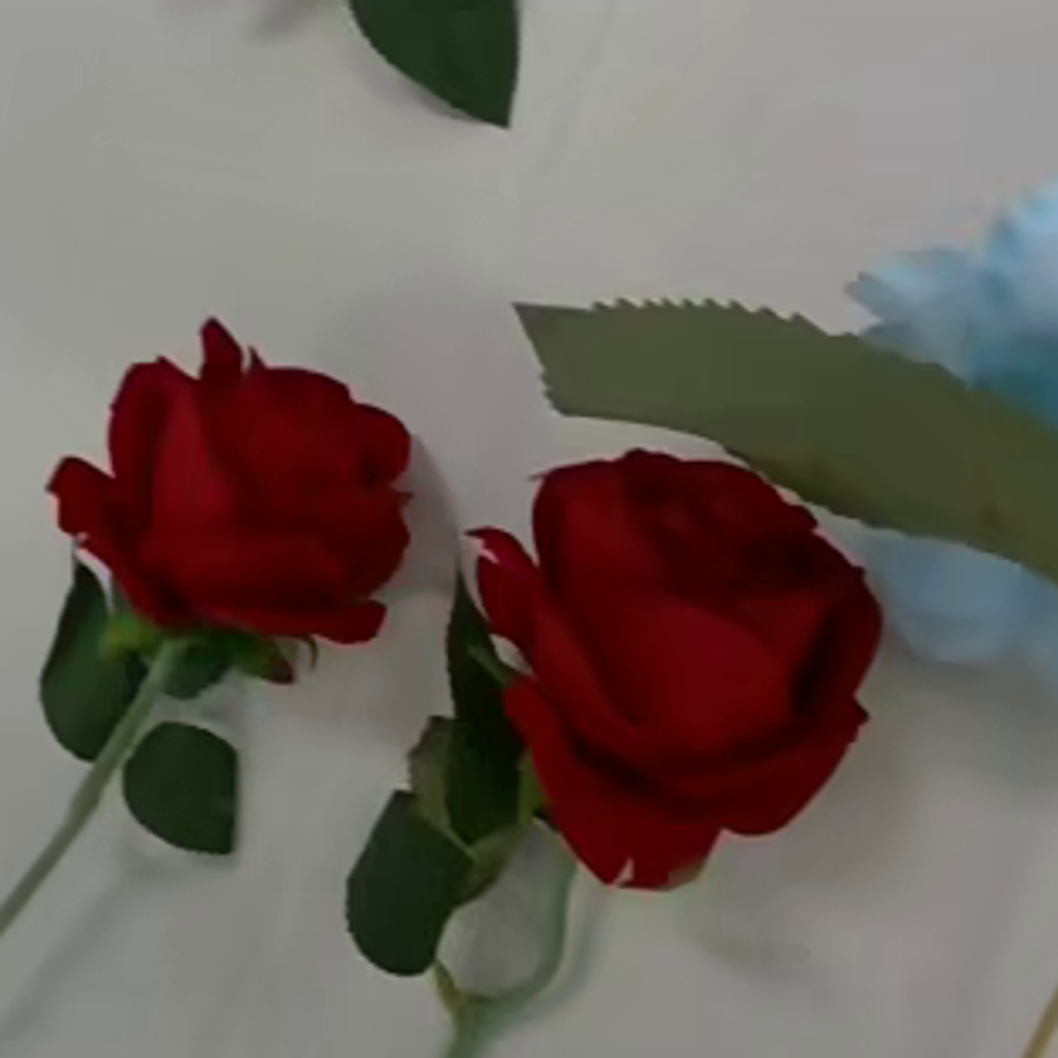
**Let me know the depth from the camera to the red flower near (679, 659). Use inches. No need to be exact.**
10 in

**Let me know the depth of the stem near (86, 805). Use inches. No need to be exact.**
15 in

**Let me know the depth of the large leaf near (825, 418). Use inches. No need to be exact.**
8 in

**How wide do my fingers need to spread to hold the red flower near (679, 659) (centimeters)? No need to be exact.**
7 cm

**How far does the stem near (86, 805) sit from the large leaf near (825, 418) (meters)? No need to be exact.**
0.25 m

